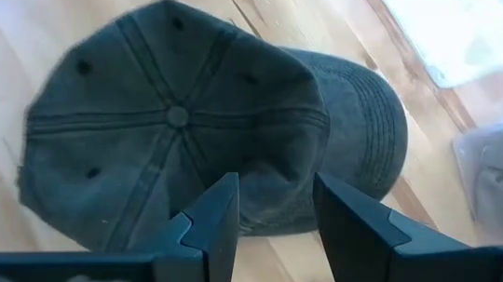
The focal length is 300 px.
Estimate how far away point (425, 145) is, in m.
0.274
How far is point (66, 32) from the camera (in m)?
0.241
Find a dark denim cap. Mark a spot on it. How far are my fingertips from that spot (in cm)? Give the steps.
Where the fingertips would meet: at (283, 190), depth ≈ 10.9 cm
Dark denim cap: at (191, 121), depth ≈ 20.4 cm
Forward = object depth - fingertip depth = 20.4 - 10.9 = 9.5 cm
Right of the fingertips ≈ -5.3 cm
Down from the fingertips ≈ -3.0 cm
Total distance = sqrt(forward^2 + right^2 + down^2) = sqrt(9.5^2 + (-5.3)^2 + (-3.0)^2) = 11.3 cm
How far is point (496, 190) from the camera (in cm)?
26.3
